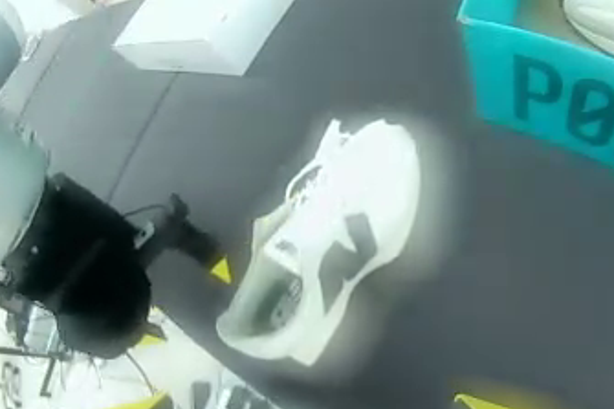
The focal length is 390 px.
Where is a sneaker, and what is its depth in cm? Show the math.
Location: (343, 219)
Opposite edges: (241, 351), (408, 132)
Span in the image = sqrt((408 - 241)^2 + (351 - 132)^2) = 275 px
True span ≈ 28.3 cm
Depth = focal length * true span / span in the image = 390 * 28.3 / 275 = 40.1 cm
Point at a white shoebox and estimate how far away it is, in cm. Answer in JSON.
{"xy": [213, 10], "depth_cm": 53.6}
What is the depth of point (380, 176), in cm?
37.6
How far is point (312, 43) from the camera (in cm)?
54.4
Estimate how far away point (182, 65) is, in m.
0.648
